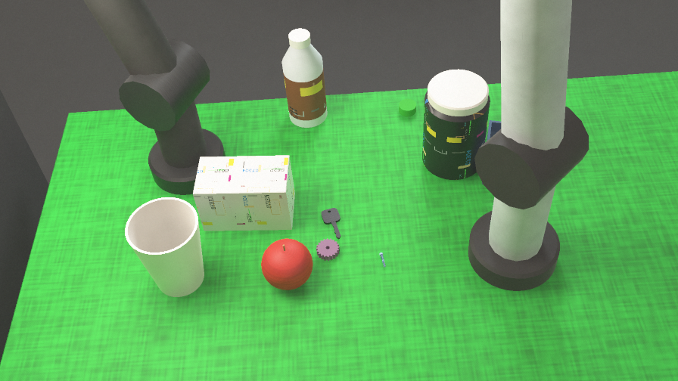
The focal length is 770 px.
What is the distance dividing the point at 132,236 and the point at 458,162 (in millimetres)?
439

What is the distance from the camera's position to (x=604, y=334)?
2.996 ft

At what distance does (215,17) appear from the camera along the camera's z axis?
8.570 ft

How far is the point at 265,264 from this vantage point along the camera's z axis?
947 mm

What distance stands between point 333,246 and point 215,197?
0.165 meters

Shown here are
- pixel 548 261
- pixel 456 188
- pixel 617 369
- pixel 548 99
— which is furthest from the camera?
pixel 456 188

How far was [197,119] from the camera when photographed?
1045mm

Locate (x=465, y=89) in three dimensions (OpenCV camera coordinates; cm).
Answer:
(16.4, -13.1, 100.2)

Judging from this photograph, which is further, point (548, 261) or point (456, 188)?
point (456, 188)

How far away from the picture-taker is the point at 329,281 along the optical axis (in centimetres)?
98.4

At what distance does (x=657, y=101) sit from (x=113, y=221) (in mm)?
819

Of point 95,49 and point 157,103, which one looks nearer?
point 157,103

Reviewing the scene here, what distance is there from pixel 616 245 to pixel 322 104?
458 mm

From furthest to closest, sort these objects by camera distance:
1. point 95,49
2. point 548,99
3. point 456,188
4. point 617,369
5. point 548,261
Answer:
point 95,49, point 456,188, point 548,261, point 617,369, point 548,99

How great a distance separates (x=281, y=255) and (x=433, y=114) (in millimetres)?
269

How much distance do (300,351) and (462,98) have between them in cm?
37.8

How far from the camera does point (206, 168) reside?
1.017 metres

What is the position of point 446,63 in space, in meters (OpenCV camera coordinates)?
(0.334, -0.395, 2.392)

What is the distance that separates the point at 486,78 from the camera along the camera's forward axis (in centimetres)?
233.4

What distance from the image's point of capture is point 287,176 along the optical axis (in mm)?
1000

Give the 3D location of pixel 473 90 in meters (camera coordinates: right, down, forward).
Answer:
(0.174, -0.130, 1.001)

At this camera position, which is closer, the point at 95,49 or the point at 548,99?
the point at 548,99

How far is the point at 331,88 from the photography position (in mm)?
2343
